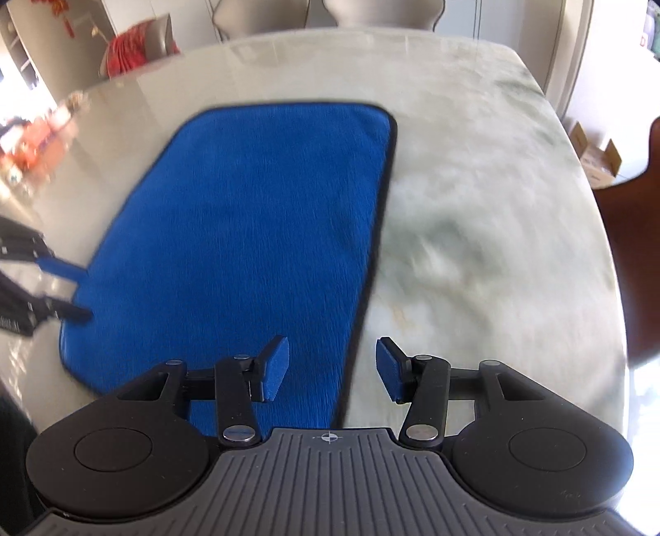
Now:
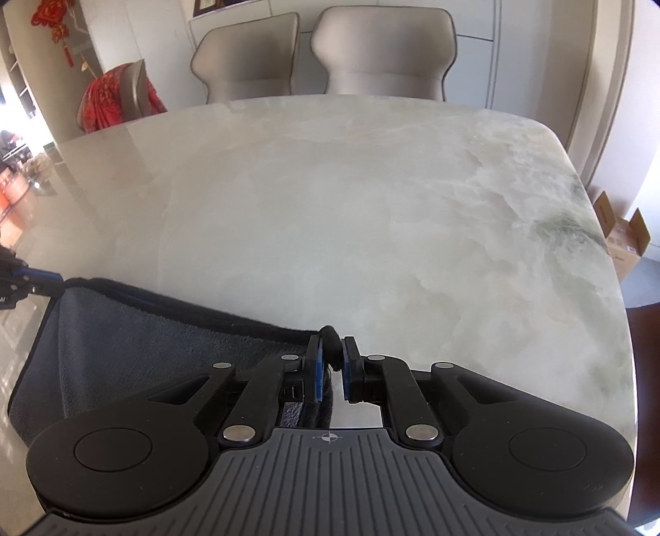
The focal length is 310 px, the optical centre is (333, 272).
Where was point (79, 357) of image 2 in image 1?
[205, 141]
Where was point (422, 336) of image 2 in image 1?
[435, 106]
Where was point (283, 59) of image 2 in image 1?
[297, 11]
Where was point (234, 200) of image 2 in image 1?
[307, 69]
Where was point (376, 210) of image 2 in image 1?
[399, 69]
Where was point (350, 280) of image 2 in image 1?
[392, 90]
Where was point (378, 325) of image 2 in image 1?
[411, 102]
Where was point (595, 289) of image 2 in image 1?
[534, 106]
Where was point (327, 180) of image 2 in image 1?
[366, 60]
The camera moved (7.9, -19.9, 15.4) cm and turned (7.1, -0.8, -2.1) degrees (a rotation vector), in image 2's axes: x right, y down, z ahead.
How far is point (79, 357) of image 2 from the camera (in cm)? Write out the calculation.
Same point in image 1: (205, 141)
Lens distortion: too large to triangulate
Depth ≈ 19.8 cm
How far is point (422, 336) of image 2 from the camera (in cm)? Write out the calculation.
Same point in image 1: (435, 106)
Lens distortion: too large to triangulate
Depth ≈ 19.1 cm
